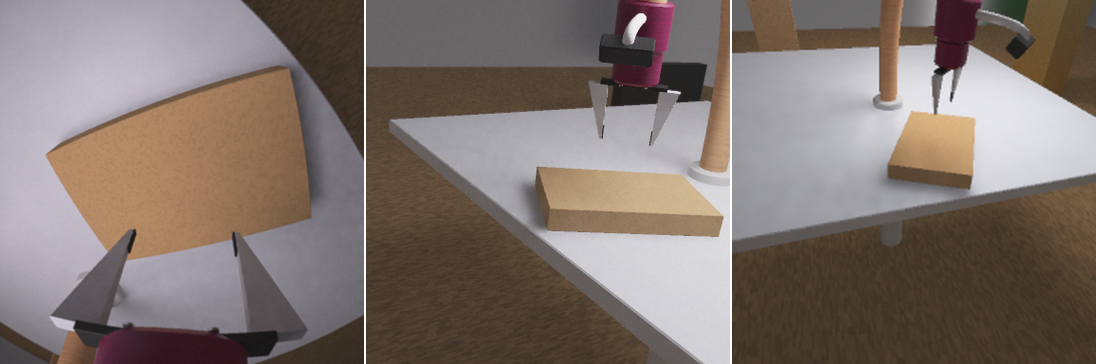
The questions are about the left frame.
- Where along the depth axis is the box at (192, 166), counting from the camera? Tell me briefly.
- Maybe 23.6 cm.
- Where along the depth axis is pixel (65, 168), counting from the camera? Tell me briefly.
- Maybe 24.9 cm.
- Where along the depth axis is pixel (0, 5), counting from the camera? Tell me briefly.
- Maybe 18.6 cm.
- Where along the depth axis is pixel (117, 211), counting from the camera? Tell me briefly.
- Maybe 27.2 cm.
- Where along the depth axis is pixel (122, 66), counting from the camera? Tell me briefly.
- Maybe 22.5 cm.
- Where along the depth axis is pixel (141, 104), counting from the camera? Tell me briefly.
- Maybe 24.4 cm.
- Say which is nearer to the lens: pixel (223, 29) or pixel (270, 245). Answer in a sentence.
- I'd say pixel (223, 29).
